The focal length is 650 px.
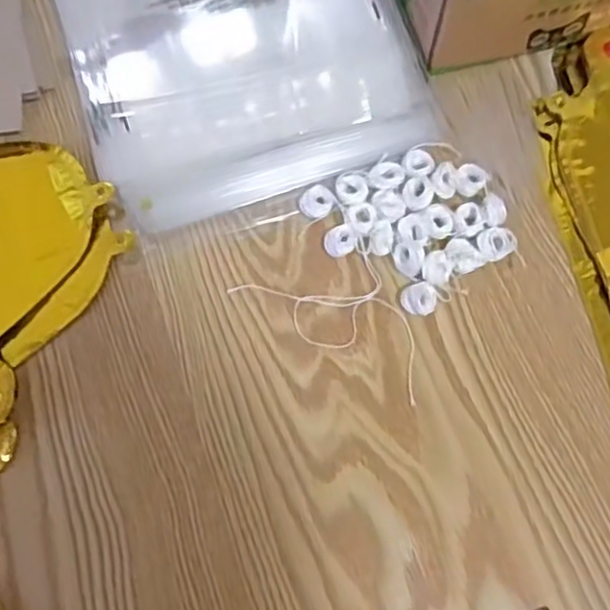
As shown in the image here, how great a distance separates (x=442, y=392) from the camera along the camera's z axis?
0.371m

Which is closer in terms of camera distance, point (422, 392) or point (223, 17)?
point (422, 392)

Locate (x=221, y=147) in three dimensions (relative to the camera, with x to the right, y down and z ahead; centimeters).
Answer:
(-5.4, -10.2, 41.6)

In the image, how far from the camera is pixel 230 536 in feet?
1.124

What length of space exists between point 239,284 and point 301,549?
0.153 metres

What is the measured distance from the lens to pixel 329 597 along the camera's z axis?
13.16 inches

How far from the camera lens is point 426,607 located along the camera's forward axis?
33.4 centimetres

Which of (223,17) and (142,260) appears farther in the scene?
(223,17)

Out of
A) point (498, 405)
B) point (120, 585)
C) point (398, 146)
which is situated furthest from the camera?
point (398, 146)

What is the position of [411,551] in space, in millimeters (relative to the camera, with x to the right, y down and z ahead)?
(56, 130, 343)

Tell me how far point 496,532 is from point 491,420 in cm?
6.0

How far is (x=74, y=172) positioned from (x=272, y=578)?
10.56 inches

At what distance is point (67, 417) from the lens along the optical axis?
361mm

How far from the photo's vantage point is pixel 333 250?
0.390 meters

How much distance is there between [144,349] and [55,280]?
0.070 metres

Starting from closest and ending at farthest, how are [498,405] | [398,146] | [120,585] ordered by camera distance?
[120,585] < [498,405] < [398,146]

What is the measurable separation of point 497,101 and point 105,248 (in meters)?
0.278

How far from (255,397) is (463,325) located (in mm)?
130

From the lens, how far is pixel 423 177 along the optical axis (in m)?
0.403

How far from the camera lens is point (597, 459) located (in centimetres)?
36.2

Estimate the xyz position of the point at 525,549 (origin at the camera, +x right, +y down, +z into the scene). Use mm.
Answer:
(117, 129, 345)

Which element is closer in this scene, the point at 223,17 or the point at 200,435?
the point at 200,435

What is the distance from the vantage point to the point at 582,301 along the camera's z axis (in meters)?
0.391
